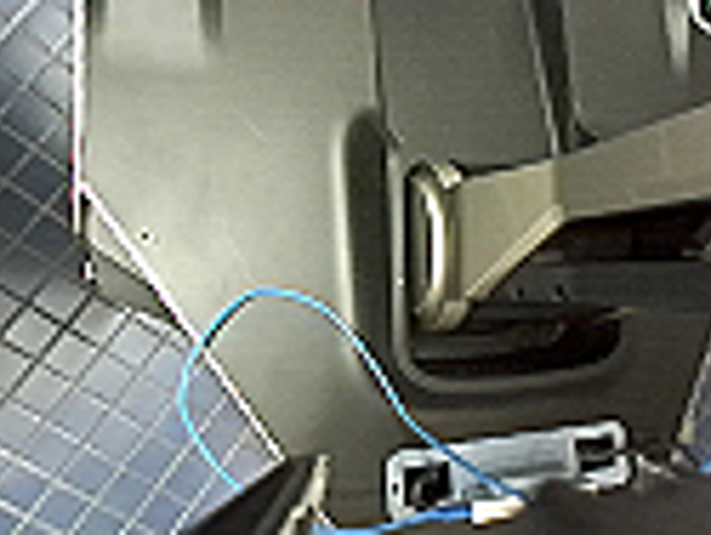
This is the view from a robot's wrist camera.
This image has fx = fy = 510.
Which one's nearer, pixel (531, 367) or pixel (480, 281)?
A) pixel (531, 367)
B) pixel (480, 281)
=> B) pixel (480, 281)
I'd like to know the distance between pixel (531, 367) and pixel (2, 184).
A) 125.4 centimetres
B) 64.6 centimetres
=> B) 64.6 centimetres
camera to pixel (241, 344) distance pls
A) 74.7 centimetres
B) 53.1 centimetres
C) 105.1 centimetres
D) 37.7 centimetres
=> D) 37.7 centimetres
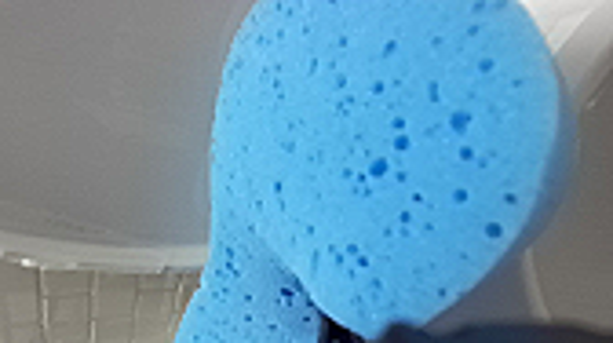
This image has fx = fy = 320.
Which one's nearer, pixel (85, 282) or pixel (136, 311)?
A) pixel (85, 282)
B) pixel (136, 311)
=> A) pixel (85, 282)
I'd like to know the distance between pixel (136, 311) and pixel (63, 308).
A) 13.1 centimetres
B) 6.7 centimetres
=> A) 13.1 centimetres
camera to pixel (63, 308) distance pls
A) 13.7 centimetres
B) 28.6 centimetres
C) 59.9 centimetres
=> C) 59.9 centimetres
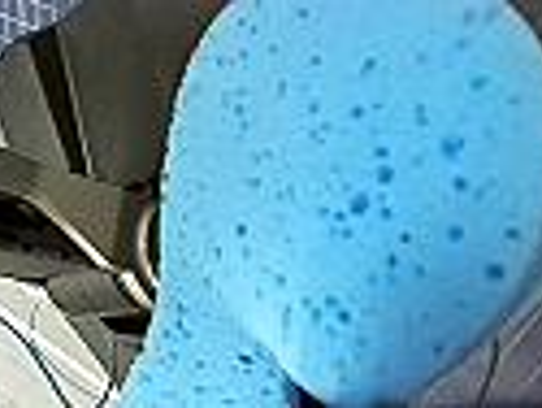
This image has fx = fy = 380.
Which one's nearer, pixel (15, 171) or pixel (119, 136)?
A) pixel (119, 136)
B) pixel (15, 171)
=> B) pixel (15, 171)
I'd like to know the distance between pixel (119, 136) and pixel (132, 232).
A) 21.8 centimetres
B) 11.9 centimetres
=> A) 21.8 centimetres
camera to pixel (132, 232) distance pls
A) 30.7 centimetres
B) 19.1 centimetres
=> A) 30.7 centimetres
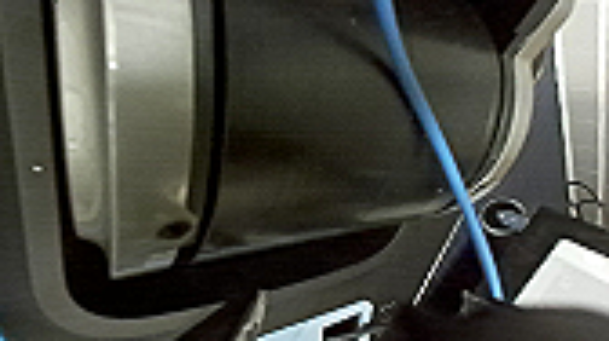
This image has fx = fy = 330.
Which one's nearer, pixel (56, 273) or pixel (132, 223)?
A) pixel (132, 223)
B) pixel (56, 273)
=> A) pixel (132, 223)
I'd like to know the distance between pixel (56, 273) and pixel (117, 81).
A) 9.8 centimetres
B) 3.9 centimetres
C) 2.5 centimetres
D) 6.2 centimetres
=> A) 9.8 centimetres
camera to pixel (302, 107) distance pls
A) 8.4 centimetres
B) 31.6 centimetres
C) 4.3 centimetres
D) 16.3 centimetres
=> A) 8.4 centimetres
